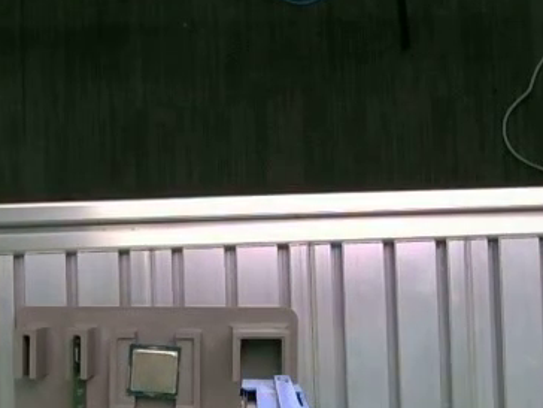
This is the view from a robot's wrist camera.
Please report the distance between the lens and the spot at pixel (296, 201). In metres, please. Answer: Roughly 0.447 metres
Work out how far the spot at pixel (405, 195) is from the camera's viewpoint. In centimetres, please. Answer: Roughly 45.1 centimetres
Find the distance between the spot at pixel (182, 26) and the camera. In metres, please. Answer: Roughly 1.313 metres
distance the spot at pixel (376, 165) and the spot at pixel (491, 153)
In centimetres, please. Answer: Roughly 25.3 centimetres
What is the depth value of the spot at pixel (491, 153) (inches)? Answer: Roughly 51.7 inches
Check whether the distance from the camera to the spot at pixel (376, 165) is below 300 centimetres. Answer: Yes
